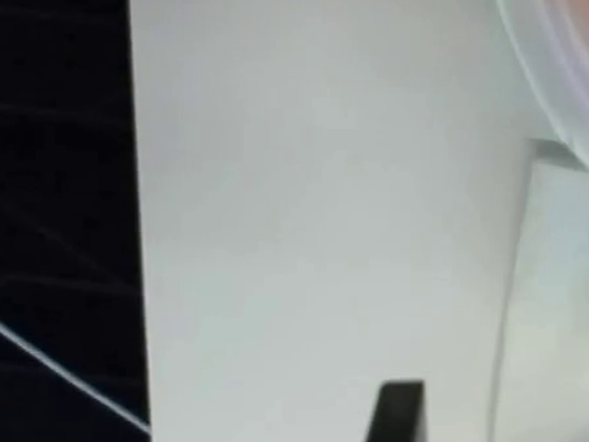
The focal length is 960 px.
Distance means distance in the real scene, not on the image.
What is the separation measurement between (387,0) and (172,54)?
0.186 ft

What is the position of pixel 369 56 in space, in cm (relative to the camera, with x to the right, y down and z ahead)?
(1.9, -4.1, 24.6)

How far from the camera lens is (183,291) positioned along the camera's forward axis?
271 millimetres

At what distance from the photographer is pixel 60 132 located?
1.102 metres

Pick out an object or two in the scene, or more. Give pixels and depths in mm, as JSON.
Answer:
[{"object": "pale wrapper", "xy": [559, 357], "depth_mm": 247}]

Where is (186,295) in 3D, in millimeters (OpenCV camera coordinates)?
(-28, 21, 271)

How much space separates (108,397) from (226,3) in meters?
0.964

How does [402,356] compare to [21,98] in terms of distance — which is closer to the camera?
[402,356]

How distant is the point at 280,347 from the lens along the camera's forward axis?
26.8 cm

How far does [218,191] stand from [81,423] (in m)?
0.976

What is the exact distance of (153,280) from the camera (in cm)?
27.3

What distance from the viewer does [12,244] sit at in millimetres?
1149

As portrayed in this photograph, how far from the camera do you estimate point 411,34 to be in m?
0.242

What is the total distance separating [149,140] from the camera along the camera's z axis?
0.265m

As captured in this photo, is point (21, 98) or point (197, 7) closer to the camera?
point (197, 7)

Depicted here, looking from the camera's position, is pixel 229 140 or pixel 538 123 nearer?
pixel 538 123

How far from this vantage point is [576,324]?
9.60 inches

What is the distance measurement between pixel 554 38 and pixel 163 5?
11.4 centimetres
